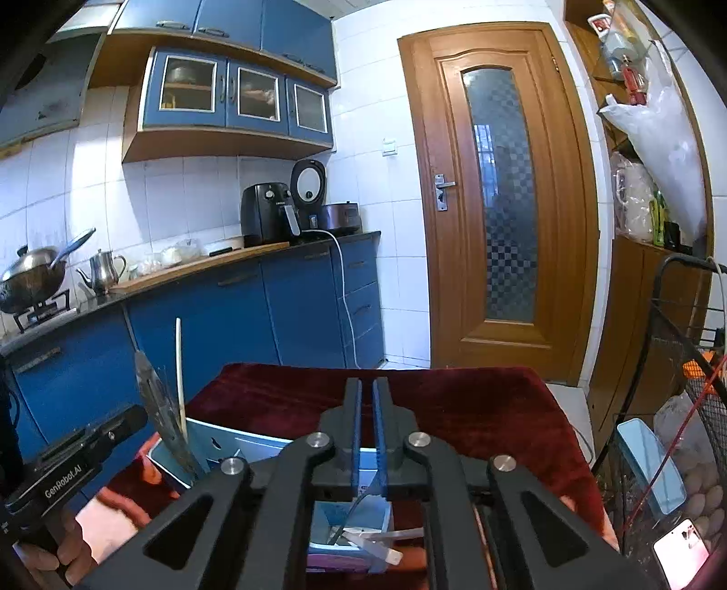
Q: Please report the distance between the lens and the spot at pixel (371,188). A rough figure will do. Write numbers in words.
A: one thousand three hundred ninety-five millimetres
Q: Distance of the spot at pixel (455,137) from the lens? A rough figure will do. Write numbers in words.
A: one thousand sixty-six millimetres
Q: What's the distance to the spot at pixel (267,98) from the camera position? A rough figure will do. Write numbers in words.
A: nine hundred forty-three millimetres
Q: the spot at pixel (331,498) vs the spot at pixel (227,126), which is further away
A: the spot at pixel (227,126)
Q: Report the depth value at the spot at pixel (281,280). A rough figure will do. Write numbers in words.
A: nine hundred forty-seven millimetres
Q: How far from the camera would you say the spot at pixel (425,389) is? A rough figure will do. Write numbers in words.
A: four hundred one millimetres
